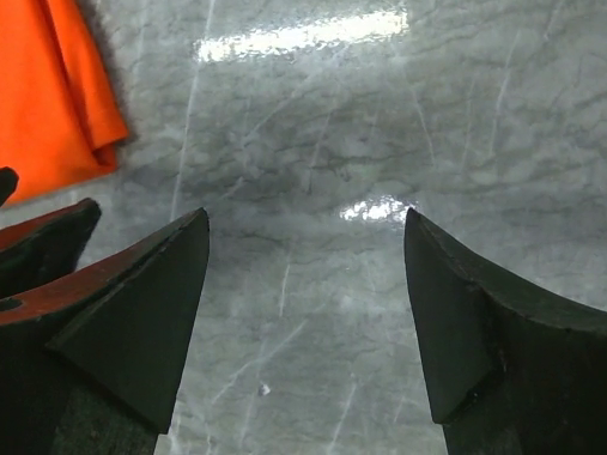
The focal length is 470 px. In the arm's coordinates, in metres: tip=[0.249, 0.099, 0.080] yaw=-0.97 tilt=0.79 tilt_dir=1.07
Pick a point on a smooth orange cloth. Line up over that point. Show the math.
Smooth orange cloth: pixel (22, 101)
Spot straight below the gripper: (376, 179)
Error right in the image ≈ -0.201 m
Error up in the image ≈ 0.034 m
Image right, in the arm's axes = (cos(yaw), sin(yaw)) = (cos(-0.97), sin(-0.97)) = (0.565, -0.825)
Image up, in the arm's axes = (-sin(yaw), cos(yaw)) = (0.825, 0.565)
Move = error right × image right + error up × image up = -0.201 × (0.565, -0.825) + 0.034 × (0.825, 0.565) = (-0.086, 0.185) m
Target = tip + move = (0.249, 0.099) + (-0.086, 0.185) = (0.163, 0.284) m
Distance to move = √((-0.086)² + 0.185²) = 0.204 m
Lined up before moving (within 0.02 m)? 0.204 ≥ 0.02, so no
